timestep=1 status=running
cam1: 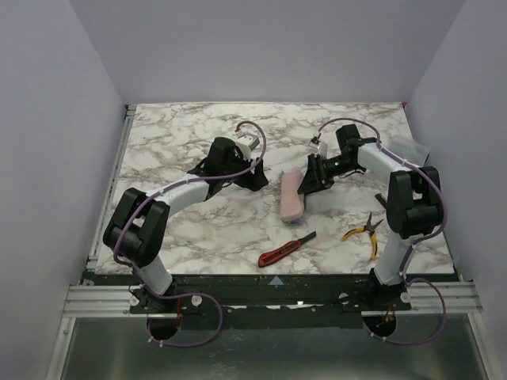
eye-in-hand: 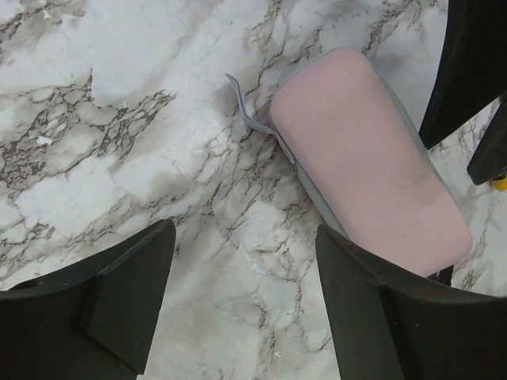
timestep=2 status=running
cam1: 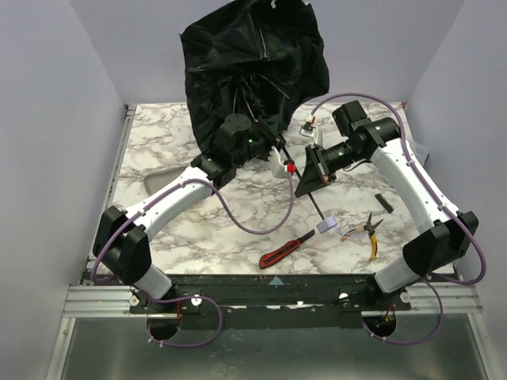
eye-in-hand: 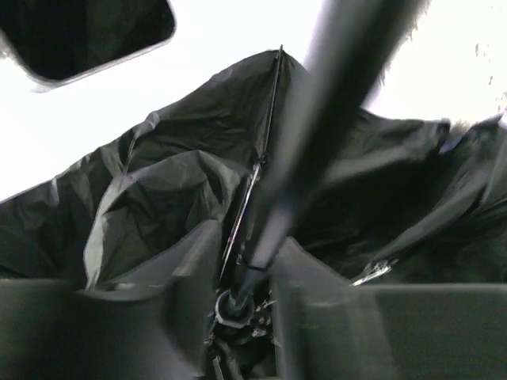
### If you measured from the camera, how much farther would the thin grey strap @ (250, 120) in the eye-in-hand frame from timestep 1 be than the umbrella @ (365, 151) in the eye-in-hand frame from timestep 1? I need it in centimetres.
roughly 3.5 cm

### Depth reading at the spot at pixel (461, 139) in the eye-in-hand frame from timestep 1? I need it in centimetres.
roughly 33.4 cm

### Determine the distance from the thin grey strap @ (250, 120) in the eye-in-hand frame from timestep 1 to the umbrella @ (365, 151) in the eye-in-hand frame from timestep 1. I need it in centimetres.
roughly 9.1 cm

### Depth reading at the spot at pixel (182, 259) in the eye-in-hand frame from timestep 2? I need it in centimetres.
roughly 9.6 cm

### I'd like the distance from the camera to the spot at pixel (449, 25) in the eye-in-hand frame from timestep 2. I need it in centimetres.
roughly 37.6 cm

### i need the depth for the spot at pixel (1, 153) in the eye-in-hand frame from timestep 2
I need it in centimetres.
roughly 39.4 cm

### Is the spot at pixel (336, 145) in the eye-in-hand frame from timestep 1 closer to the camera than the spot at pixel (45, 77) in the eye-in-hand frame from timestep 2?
nope

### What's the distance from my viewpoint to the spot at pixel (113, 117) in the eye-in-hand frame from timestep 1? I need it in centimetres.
roughly 21.6 cm

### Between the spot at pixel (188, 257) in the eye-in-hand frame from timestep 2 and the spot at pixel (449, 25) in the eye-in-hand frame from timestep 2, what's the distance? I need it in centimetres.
roughly 44.2 cm

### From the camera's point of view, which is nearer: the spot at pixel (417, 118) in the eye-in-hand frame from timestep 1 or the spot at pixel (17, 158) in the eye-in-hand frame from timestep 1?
the spot at pixel (17, 158) in the eye-in-hand frame from timestep 1

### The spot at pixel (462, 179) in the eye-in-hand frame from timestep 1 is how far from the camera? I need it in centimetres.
roughly 32.8 cm

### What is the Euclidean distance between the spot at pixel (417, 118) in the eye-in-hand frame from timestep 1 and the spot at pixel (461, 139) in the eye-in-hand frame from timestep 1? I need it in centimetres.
roughly 6.4 cm

